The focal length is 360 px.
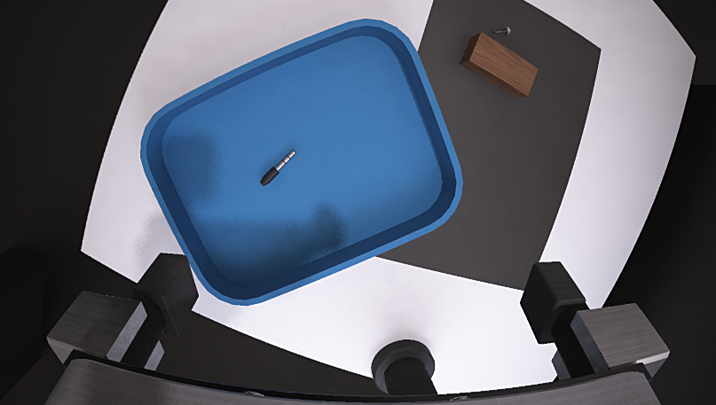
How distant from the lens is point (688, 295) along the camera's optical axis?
0.428m

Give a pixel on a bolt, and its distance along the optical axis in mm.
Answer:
(504, 30), 388 mm

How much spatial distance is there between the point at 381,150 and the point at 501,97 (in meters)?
0.170

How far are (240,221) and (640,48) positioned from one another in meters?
0.661

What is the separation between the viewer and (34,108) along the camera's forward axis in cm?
103.8

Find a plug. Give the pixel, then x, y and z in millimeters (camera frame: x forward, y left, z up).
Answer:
(277, 168), at (389, 89, 37)

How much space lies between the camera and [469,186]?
432 millimetres

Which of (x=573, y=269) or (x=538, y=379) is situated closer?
(x=573, y=269)

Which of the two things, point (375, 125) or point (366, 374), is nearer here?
point (375, 125)

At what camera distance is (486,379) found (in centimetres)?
50.9

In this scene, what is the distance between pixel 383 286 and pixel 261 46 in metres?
0.327

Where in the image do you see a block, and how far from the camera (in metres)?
(499, 66), 0.374 metres

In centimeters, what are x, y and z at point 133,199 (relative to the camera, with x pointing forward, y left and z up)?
(38.7, 27.9, 0.3)

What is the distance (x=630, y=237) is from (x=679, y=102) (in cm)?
27.5

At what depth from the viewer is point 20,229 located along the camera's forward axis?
1.129m

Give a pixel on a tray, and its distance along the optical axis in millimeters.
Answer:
[336, 177], 407 millimeters

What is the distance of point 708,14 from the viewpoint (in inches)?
51.14

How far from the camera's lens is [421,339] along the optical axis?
1.555 feet

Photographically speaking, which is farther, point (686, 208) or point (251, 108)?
point (686, 208)

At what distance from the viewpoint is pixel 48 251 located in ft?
3.837

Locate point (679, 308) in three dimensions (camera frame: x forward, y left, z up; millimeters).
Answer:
(436, -570, -189)
